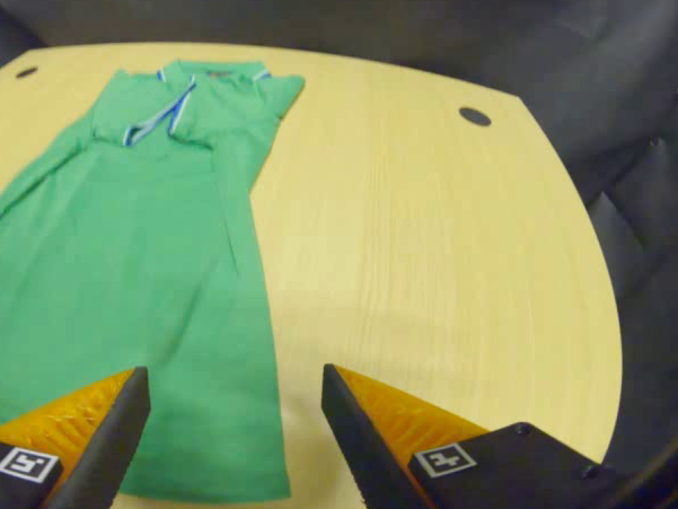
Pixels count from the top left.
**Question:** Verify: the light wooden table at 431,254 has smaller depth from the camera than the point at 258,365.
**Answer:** No

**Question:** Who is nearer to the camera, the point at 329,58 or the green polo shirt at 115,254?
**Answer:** The green polo shirt at 115,254 is closer.

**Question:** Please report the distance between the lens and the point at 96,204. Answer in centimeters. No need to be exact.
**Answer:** Somewhere near 28 cm.

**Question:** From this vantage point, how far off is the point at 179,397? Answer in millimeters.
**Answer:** Looks like 205 mm.

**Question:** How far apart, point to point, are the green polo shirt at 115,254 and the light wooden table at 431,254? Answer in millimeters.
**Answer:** Around 271 mm, point to point.

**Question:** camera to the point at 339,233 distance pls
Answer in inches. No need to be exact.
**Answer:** Looks like 12 in.

